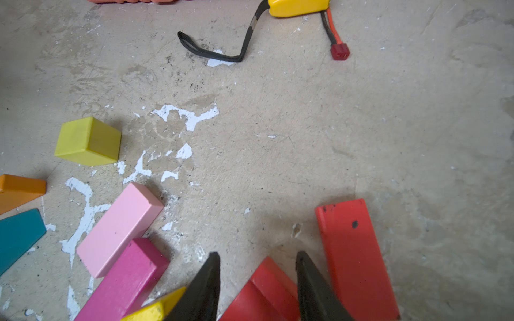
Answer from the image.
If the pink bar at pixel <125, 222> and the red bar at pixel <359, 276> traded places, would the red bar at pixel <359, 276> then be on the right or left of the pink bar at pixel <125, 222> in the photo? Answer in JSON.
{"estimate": "left"}
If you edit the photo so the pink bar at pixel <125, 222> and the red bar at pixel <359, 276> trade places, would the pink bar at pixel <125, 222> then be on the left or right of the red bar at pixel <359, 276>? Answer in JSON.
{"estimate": "right"}
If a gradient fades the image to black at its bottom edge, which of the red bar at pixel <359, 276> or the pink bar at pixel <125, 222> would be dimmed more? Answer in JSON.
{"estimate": "the red bar"}
